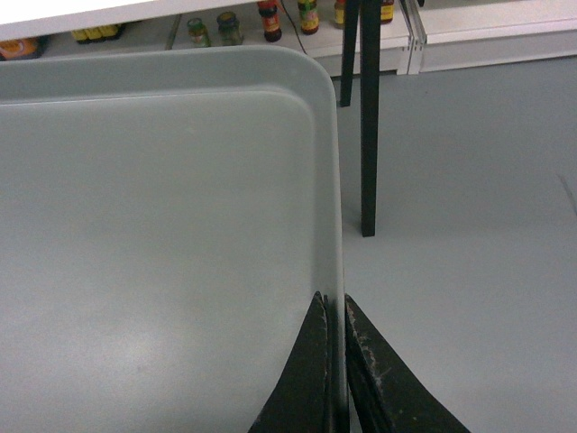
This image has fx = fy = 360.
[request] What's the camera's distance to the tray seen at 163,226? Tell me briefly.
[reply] Somewhere near 12.4 cm.
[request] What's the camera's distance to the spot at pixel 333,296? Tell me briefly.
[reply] Somewhere near 8.8 cm.
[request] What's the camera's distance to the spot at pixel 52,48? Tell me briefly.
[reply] Somewhere near 143.5 cm.
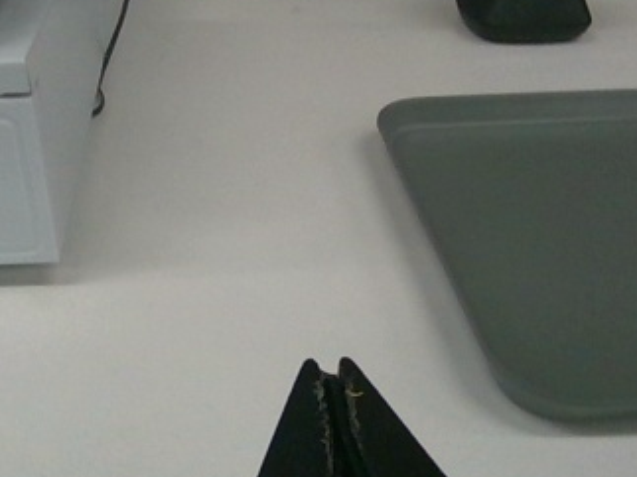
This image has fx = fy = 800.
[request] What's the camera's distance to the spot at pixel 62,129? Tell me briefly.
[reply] Somewhere near 36.8 cm.
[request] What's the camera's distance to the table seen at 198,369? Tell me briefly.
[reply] Somewhere near 32.0 cm.
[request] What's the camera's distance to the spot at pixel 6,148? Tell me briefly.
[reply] Somewhere near 31.5 cm.
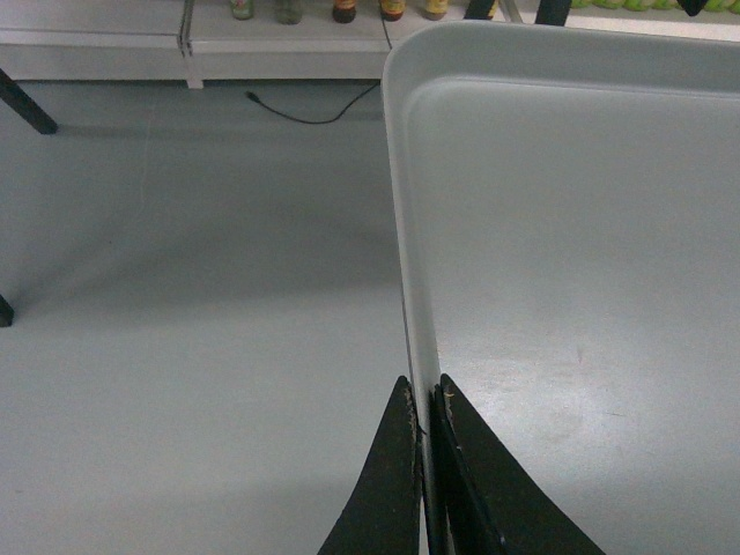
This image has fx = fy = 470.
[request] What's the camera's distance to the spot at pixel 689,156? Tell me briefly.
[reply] Somewhere near 15.2 cm.
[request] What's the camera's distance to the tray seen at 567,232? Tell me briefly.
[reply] Somewhere near 13.2 cm.
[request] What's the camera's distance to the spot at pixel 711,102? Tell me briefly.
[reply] Somewhere near 15.7 cm.
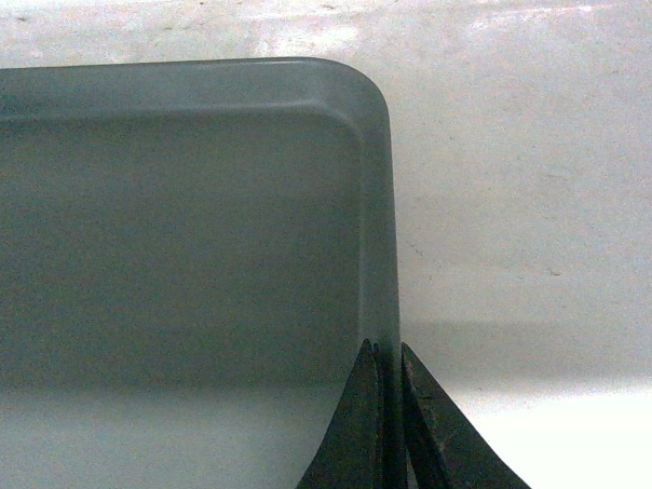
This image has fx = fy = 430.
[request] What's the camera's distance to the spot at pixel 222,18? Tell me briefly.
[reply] Somewhere near 22.7 cm.
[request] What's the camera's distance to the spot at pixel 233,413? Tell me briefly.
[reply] Somewhere near 10.1 cm.
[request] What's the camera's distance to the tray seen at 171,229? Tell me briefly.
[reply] Somewhere near 13.7 cm.
